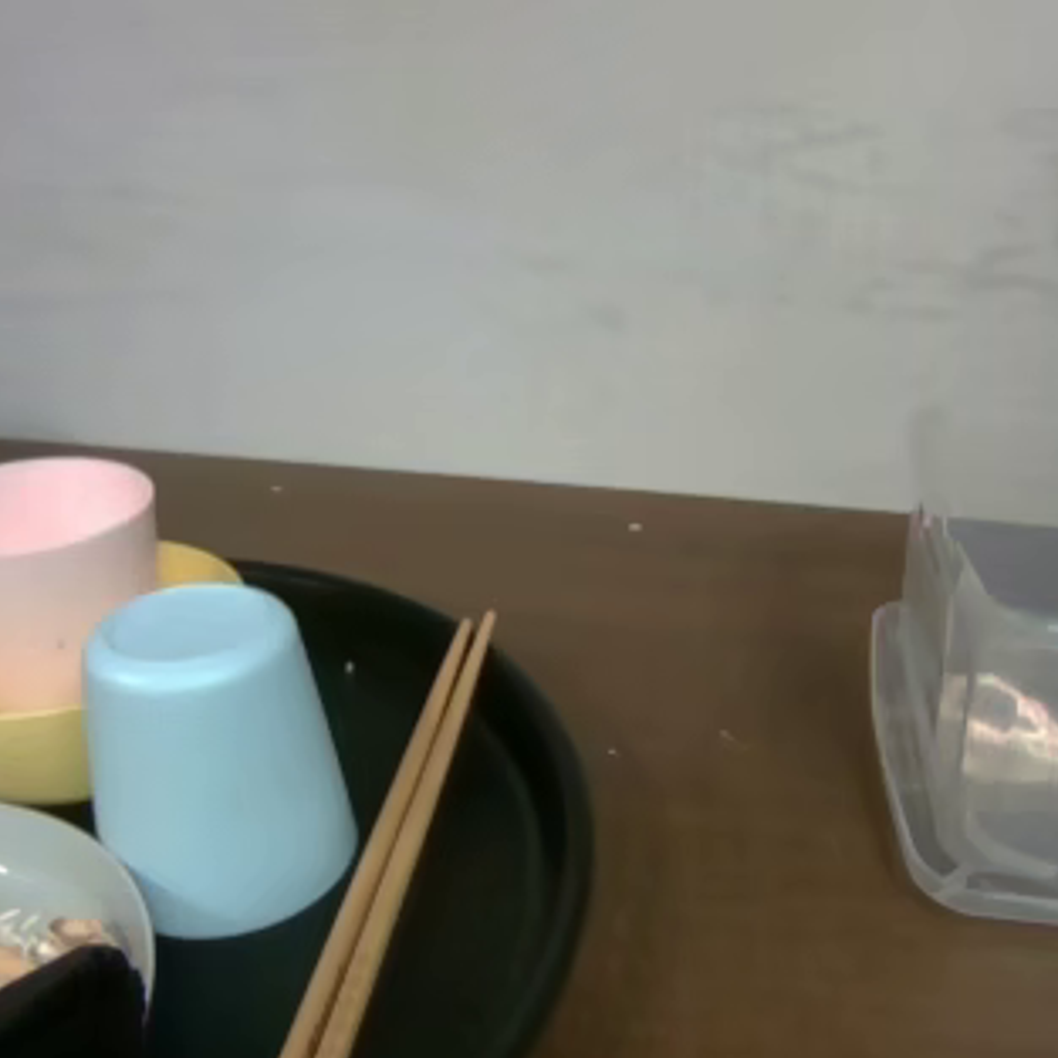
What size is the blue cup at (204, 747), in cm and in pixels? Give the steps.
Actual size: about 10.0 cm
Edges: (162, 594), (253, 926)
Size in pixels = sqrt((253 - 162)^2 + (926 - 594)^2) = 344 px
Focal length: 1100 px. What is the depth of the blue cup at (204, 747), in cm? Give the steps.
Depth = focal length * actual size / size in pixels = 1100 * 10.0 / 344 = 32.0 cm
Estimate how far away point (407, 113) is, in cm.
54.4
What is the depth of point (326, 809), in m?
0.328
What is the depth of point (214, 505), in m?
0.590
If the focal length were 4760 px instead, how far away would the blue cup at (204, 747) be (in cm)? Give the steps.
Depth = focal length * actual size / size in pixels = 4760 * 10.0 / 344 = 138.4 cm
